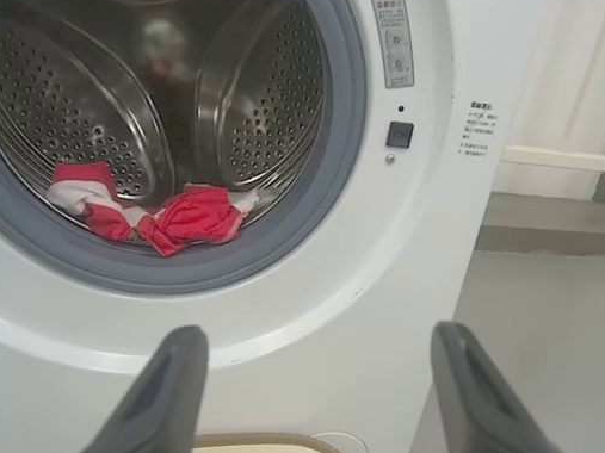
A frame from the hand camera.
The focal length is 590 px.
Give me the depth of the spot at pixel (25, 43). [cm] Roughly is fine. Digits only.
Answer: 71
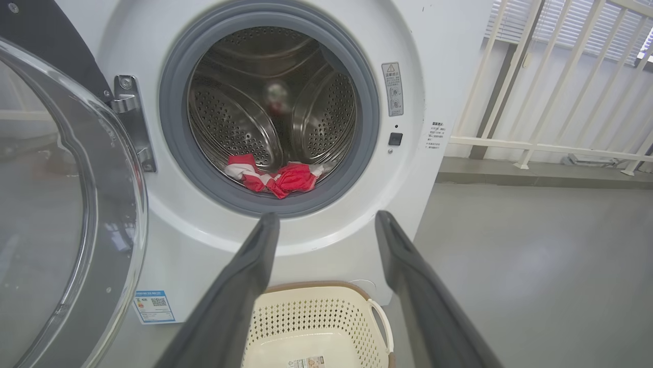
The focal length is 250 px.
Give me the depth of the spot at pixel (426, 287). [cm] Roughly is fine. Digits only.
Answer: 7
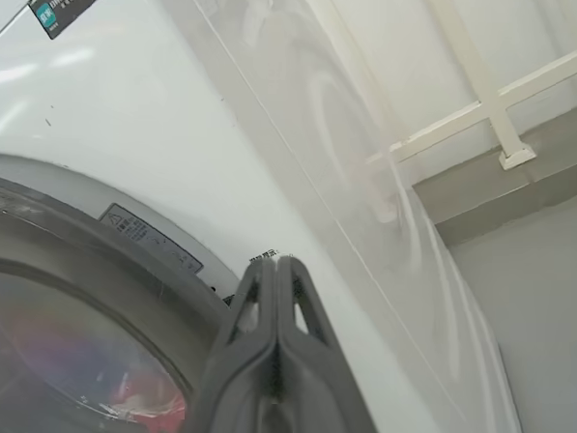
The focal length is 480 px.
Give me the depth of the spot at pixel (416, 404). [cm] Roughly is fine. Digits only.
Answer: 35
